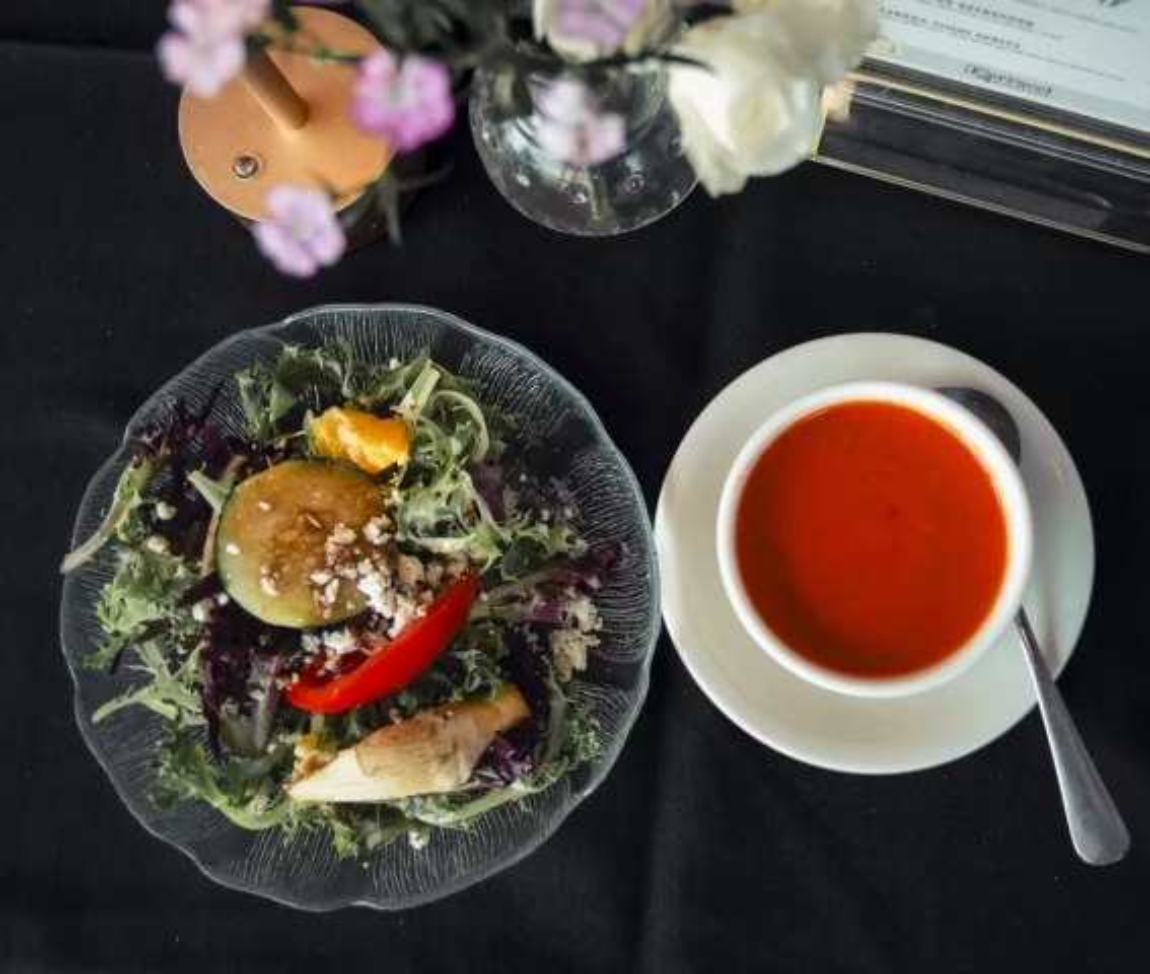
I want to know how far the zucchini slice at <295, 542> is from the camera. Answer in a sentence.
The depth of the zucchini slice at <295, 542> is 62.2 cm.
Could you estimate how far the white saucer at <826, 709> is from the camera? Answer in a sentence.
Looking through the camera, the white saucer at <826, 709> is about 65.1 cm away.
Find the distance between the silver spoon at <1061, 731> and the orange segment at <362, 439>. Answer in a sentence.
In the real scene, the silver spoon at <1061, 731> and the orange segment at <362, 439> are separated by 25.3 cm, point to point.
Estimate depth: the clear glass vase at <593, 185>. Answer in a sentence.
In this image, the depth of the clear glass vase at <593, 185> is roughly 65.4 cm.
